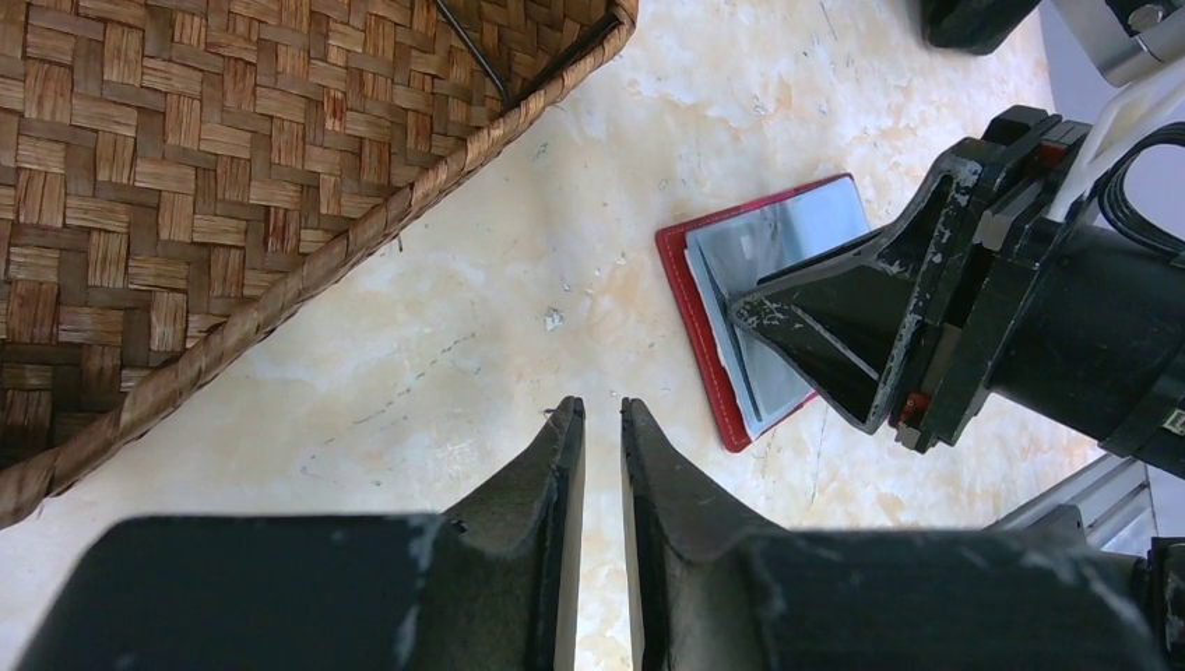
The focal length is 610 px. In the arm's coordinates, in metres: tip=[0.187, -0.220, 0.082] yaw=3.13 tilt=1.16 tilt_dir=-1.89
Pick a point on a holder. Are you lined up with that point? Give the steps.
Holder: pixel (693, 299)
Spot straight below the gripper: (484, 424)
Offset right in the image ≈ 0.091 m
Offset up in the image ≈ 0.055 m
Image right, in the arm's axes = (cos(yaw), sin(yaw)) = (cos(3.13), sin(3.13)) = (-1.000, 0.012)
Image up, in the arm's axes = (-sin(yaw), cos(yaw)) = (-0.012, -1.000)
Move = offset right × image right + offset up × image up = 0.091 × (-1.000, 0.012) + 0.055 × (-0.012, -1.000) = (-0.092, -0.054) m
New position = tip + move = (0.187, -0.220) + (-0.092, -0.054) = (0.095, -0.274) m
Length of the move = √((-0.092)² + (-0.054)²) = 0.107 m
Lined up (within 0.02 m)? 0.107 ≥ 0.02, so no
